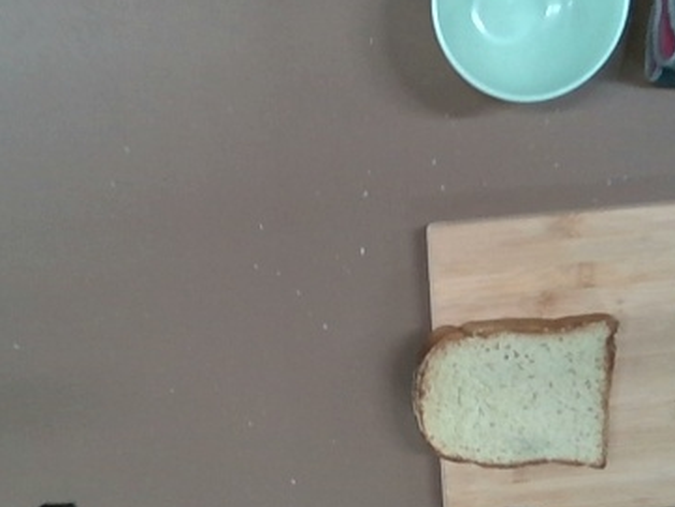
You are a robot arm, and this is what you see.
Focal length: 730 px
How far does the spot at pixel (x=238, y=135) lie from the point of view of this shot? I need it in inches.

19.9 inches

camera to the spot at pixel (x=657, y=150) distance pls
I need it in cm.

51.0 centimetres

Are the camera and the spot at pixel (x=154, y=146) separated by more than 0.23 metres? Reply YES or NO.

YES

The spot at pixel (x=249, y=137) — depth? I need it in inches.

19.9 inches

